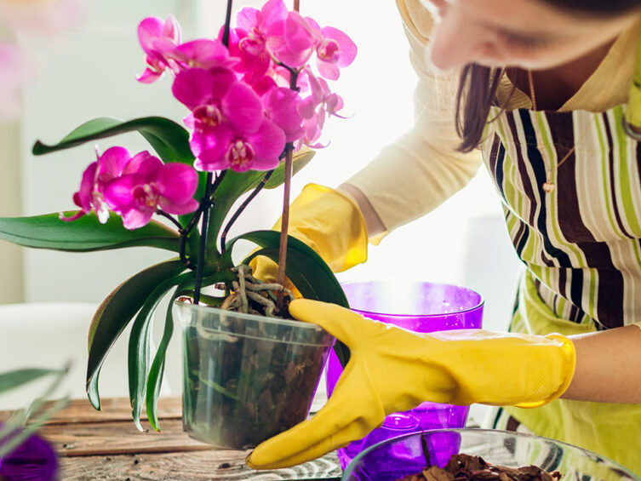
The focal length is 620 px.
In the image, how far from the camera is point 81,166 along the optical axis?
1619 mm

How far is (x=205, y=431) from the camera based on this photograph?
1.70 ft

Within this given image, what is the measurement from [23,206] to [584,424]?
1.56 metres

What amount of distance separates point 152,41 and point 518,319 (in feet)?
2.40

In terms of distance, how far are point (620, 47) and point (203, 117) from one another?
0.43m

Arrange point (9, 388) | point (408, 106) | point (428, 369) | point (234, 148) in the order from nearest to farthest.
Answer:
point (9, 388) < point (234, 148) < point (428, 369) < point (408, 106)

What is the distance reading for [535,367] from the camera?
0.59m

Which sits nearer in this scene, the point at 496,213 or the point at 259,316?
the point at 259,316

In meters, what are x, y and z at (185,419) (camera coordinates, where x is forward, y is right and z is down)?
(0.54, -0.12, 0.16)

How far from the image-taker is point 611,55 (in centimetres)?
63

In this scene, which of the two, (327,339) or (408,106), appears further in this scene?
(408,106)

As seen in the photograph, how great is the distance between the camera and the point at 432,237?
174cm

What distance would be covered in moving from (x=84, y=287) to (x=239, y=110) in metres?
1.37

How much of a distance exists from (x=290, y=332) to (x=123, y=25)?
137cm

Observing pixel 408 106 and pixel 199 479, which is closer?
pixel 199 479

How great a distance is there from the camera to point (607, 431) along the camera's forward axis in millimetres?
796

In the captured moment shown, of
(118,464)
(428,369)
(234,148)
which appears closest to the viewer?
(234,148)

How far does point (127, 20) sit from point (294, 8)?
4.17 feet

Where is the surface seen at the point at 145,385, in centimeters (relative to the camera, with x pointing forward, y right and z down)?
(60, -17, 14)

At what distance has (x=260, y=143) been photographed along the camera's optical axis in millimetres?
459

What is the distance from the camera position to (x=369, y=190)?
89 cm

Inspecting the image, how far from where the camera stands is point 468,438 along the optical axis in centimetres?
59

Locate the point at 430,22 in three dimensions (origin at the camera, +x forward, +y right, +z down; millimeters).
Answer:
(738, 129, -256)
